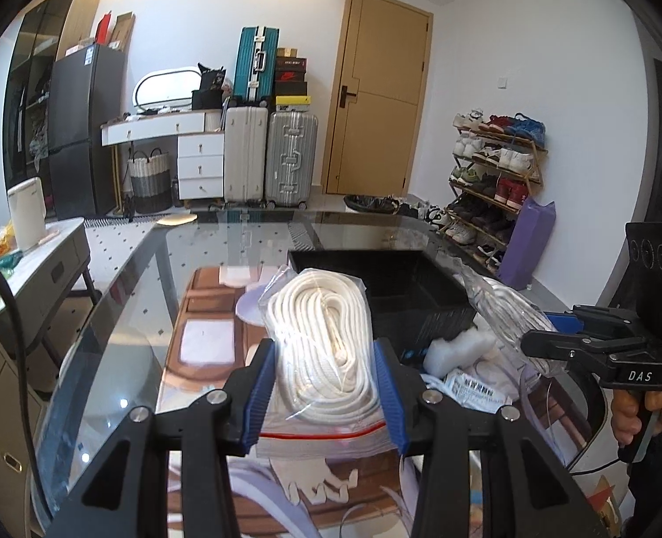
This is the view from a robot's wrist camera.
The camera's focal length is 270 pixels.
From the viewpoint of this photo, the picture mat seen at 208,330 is 26.1 cm away.
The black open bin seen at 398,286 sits 35.1 cm from the camera.
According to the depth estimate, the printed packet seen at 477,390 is 22.6 cm from the camera.
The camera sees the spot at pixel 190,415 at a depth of 6.3 cm.
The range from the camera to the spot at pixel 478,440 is 6.1 cm.
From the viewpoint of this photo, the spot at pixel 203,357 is 23.0 cm away.
